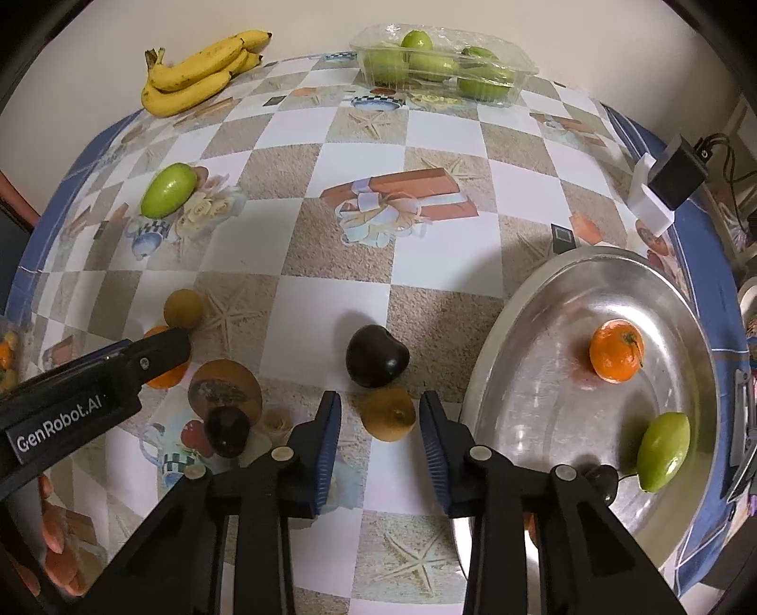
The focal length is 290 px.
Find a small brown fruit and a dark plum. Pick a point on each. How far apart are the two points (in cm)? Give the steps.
Small brown fruit: at (389, 414), depth ≈ 12.4 cm
Dark plum: at (376, 355), depth ≈ 12.9 cm
Offset in the image plane ≈ 2.6 cm
Depth offset = 12.9 - 12.4 = 0.5 cm
Total distance = sqrt(offset in the image plane^2 + depth offset^2) = sqrt(2.6^2 + 0.5^2) = 2.6 cm
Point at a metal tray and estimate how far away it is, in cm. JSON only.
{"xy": [521, 294], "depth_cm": 12.4}
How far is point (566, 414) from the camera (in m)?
0.135
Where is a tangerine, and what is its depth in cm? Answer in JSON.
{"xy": [616, 350], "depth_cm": 11.8}
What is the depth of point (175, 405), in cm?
14.5
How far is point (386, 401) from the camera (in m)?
0.126
